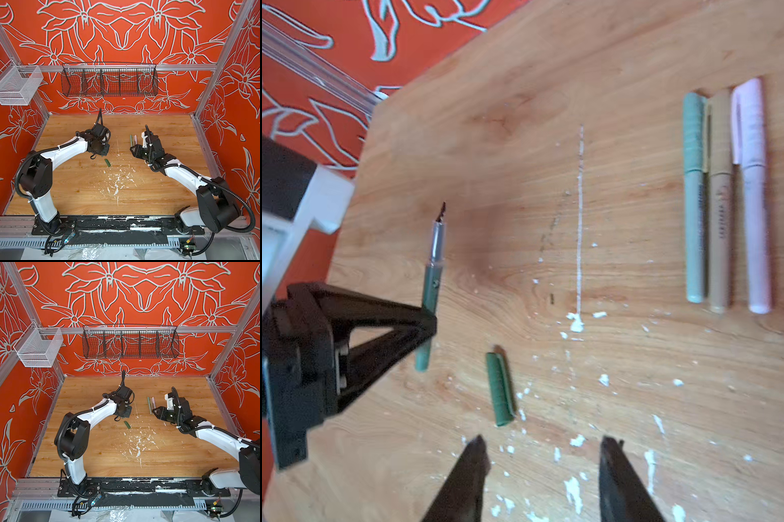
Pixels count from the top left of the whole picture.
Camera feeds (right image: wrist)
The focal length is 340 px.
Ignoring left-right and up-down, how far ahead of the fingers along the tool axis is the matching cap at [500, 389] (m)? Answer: About 0.148 metres
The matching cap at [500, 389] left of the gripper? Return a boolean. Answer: True
